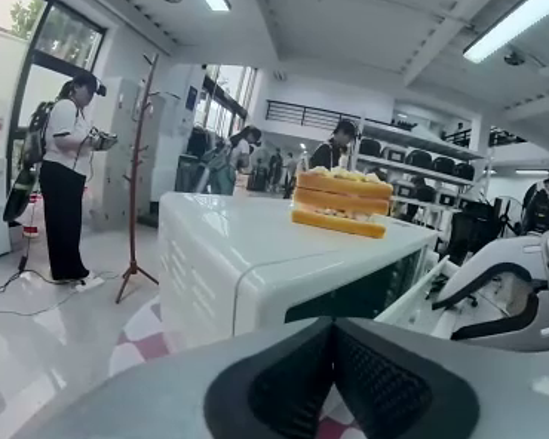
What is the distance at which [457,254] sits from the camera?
169.7cm

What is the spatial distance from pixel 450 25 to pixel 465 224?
1961mm

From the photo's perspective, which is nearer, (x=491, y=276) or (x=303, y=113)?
(x=491, y=276)

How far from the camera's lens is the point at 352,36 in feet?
6.96

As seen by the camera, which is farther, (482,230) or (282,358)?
(482,230)

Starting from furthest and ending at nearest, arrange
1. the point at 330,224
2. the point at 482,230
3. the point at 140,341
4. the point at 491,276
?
the point at 482,230 → the point at 140,341 → the point at 330,224 → the point at 491,276

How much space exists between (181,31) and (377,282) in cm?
399.5

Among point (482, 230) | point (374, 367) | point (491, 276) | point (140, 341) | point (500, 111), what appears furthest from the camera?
point (500, 111)

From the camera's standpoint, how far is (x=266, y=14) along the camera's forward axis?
6.477 ft

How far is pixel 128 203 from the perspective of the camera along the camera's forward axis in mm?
2963

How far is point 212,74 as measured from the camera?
13.711 ft

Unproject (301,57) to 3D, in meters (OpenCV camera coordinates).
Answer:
(0.301, -2.386, 2.822)

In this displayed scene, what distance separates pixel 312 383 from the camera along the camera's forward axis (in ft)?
0.27

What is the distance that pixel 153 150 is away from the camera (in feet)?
10.50

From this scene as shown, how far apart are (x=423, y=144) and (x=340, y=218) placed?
2.99 meters

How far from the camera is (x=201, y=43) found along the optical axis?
2992 millimetres

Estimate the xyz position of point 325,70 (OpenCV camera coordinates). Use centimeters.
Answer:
(66.0, -218.3, 281.1)

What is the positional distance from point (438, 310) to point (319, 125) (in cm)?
426.9

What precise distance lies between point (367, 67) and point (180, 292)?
361.7 centimetres

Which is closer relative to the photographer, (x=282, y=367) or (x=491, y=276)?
(x=282, y=367)

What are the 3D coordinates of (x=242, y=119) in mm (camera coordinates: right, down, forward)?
(-700, -2007, 4363)

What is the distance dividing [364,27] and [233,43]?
6.303ft

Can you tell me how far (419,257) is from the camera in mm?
334
